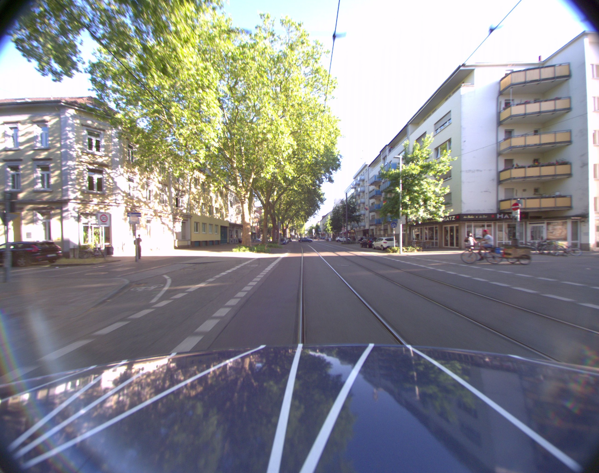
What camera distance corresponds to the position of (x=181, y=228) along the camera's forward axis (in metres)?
29.3

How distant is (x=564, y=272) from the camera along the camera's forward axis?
28.1ft

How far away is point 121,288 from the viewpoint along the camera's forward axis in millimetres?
7546

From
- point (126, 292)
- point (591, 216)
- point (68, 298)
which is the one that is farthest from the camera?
point (591, 216)

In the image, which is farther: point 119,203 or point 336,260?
point 119,203

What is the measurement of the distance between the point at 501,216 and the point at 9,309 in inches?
1166

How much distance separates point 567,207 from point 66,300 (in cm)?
3181

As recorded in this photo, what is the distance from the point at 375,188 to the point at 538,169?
26.5 metres

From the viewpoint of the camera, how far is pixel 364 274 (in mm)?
9075

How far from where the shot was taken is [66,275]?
10341 mm

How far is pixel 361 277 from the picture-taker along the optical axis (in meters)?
8.37

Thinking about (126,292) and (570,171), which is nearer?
(126,292)

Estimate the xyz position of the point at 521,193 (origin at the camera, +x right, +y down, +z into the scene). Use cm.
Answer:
(2069, -421, 1972)

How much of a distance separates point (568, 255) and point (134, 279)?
84.4ft

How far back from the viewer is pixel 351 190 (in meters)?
64.8

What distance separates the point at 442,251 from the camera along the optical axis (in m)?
19.9

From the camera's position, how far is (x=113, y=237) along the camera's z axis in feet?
62.7

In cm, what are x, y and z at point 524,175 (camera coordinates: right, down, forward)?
(1955, -552, 1837)

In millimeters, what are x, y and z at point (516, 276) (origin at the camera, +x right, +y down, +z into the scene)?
(8121, 1410, 7900)

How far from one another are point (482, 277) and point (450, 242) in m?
21.6

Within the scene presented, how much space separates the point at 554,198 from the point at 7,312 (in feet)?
105

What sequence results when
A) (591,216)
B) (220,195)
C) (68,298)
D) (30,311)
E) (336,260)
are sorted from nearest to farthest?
(30,311)
(68,298)
(336,260)
(591,216)
(220,195)

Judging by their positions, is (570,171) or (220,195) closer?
(570,171)
